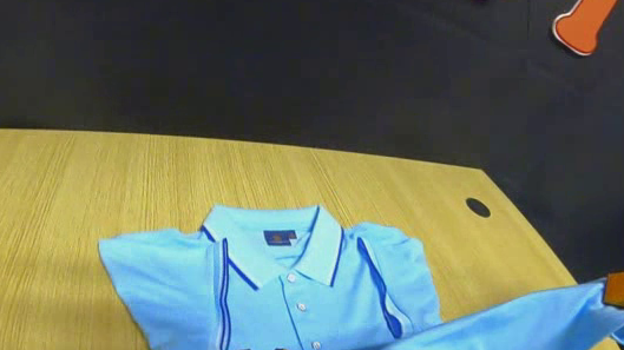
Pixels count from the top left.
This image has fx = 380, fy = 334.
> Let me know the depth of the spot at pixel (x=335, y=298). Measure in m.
0.379 meters
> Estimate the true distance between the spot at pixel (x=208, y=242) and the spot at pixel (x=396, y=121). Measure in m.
0.399 meters
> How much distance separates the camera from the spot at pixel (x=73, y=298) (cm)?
27.9 centimeters
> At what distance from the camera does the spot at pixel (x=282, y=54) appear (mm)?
495 millimeters
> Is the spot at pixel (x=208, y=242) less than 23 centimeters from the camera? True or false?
false
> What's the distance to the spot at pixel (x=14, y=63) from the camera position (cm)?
36.6 centimeters
